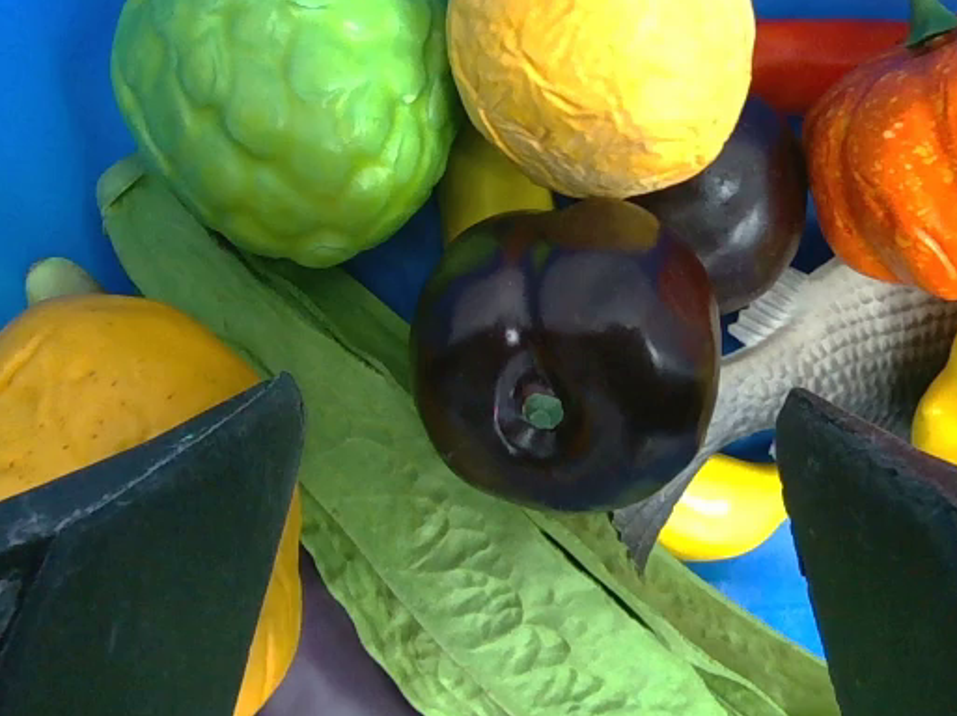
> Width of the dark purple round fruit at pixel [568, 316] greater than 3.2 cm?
Yes.
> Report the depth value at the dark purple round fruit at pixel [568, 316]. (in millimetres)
Roughly 139 mm.
